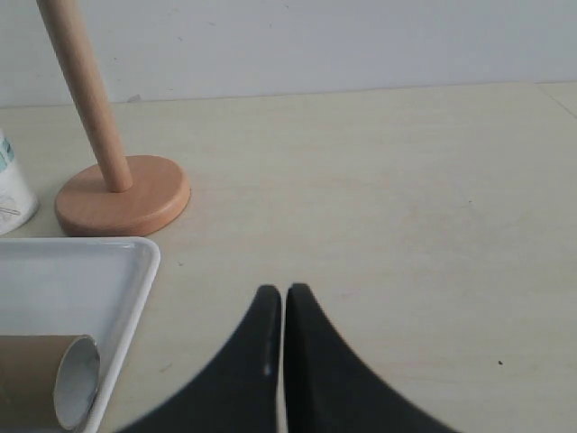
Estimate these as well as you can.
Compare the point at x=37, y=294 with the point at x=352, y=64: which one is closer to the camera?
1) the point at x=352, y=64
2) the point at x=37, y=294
2)
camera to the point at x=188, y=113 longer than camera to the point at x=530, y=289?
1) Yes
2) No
1)
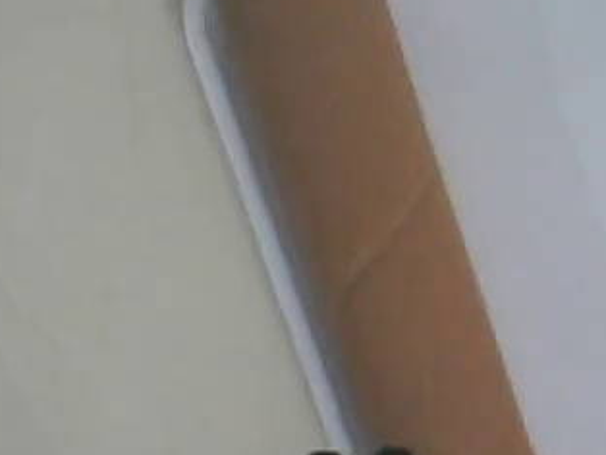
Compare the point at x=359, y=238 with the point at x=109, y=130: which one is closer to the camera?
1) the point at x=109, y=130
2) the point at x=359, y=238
2)
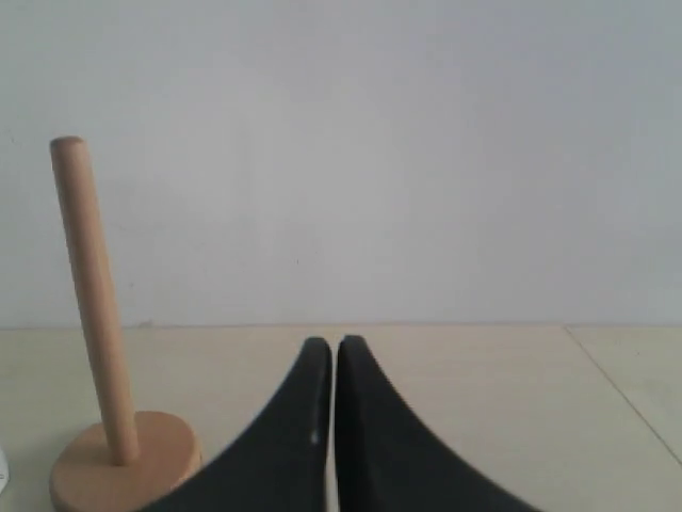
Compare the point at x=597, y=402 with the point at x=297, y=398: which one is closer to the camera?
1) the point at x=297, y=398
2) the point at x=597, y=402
1)
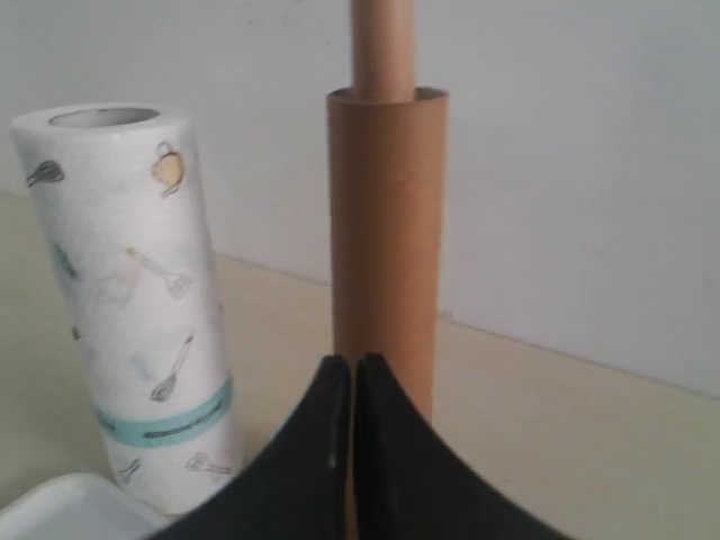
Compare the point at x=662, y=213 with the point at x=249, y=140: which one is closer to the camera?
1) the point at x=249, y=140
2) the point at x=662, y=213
2)
